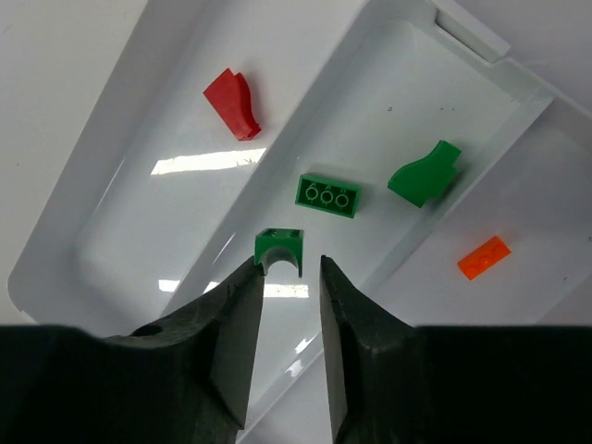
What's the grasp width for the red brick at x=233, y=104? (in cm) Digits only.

2.0

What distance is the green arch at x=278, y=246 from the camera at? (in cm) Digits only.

15.0

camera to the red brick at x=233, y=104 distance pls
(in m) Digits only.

0.186

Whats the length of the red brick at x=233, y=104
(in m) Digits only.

0.034

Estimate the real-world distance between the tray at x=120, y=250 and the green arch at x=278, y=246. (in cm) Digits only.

14.4

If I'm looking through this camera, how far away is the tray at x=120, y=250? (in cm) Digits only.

24.1

